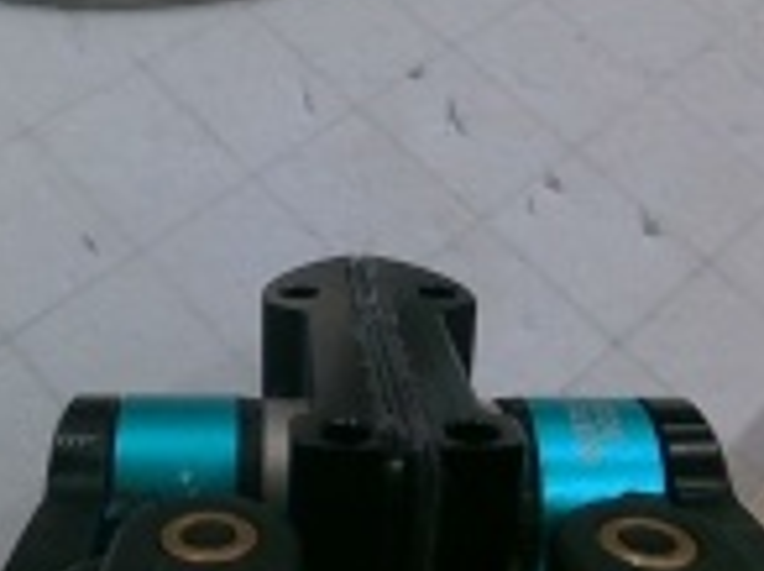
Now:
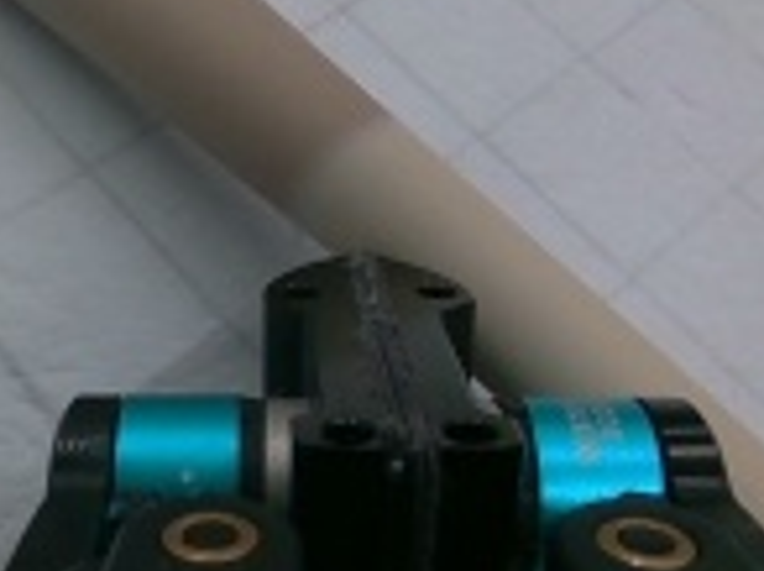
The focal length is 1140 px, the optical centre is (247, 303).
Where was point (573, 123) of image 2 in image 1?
hidden
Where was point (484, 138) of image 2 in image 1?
hidden
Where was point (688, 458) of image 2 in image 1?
on the gripper
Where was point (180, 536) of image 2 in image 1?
on the gripper
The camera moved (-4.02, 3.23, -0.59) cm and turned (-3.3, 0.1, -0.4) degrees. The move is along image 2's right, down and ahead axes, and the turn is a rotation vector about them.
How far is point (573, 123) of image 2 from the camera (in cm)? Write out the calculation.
In image 1: hidden, so can't triangulate
Depth ≈ 13.5 cm
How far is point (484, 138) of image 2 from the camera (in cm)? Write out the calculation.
In image 1: hidden, so can't triangulate
Depth ≈ 13.2 cm
